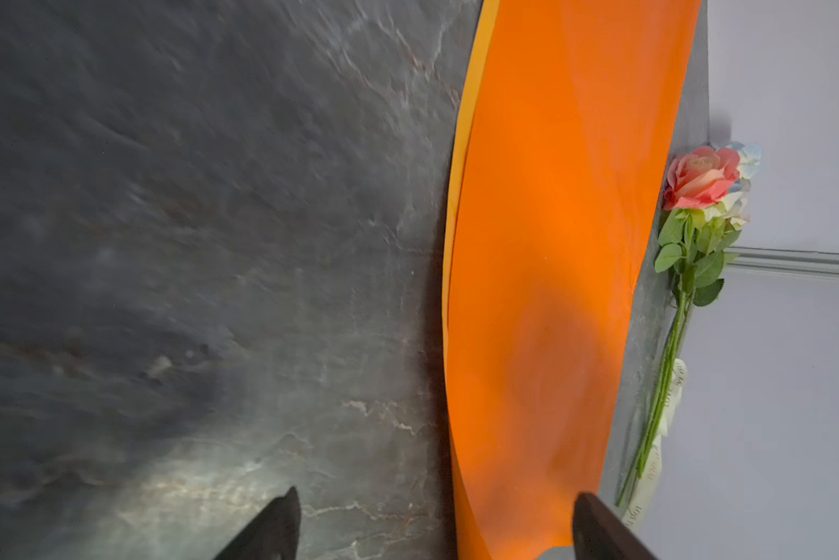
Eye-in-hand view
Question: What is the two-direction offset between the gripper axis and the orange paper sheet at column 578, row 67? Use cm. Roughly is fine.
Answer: Right 10 centimeters and up 11 centimeters

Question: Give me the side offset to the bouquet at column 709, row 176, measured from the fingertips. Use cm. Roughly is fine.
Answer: Right 30 centimeters

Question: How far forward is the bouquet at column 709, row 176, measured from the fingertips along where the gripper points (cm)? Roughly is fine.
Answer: 33 centimeters

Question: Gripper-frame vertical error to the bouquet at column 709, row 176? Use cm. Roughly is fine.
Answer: Up 4 centimeters

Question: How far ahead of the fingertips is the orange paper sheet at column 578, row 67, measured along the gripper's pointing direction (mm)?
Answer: 194 millimeters

